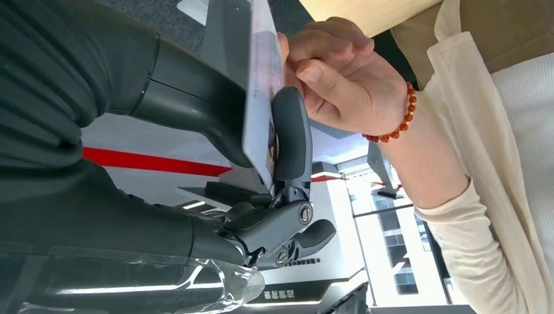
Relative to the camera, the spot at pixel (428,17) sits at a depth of 59.2 cm.
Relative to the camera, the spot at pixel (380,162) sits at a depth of 367.2 cm.
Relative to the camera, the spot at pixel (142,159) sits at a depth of 93.1 cm.
